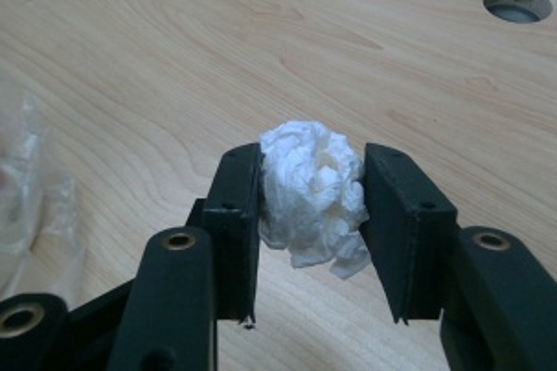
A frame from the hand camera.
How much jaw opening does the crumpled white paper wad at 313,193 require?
approximately 0.023 meters
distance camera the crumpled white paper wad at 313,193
approximately 0.091 meters
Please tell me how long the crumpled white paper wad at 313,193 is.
approximately 0.037 meters
